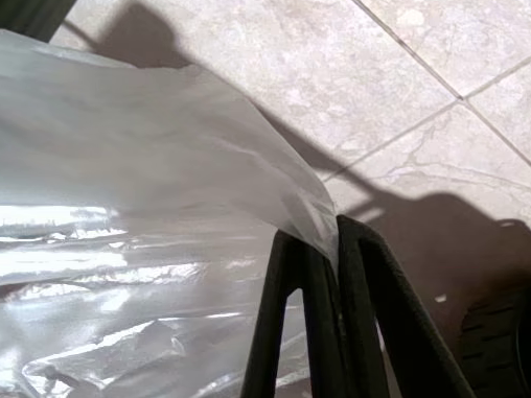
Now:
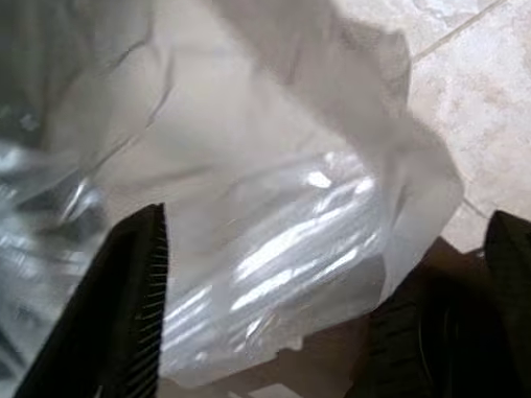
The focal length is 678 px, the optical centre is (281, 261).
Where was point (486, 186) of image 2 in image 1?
out of view
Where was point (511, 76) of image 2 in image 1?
out of view
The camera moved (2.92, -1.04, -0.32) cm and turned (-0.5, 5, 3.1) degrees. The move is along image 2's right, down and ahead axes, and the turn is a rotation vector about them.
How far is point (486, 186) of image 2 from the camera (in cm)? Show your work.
Same point in image 1: out of view, so can't triangulate
Estimated depth ≈ 50.7 cm
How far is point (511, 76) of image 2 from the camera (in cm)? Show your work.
Same point in image 1: out of view, so can't triangulate
Estimated depth ≈ 41.9 cm
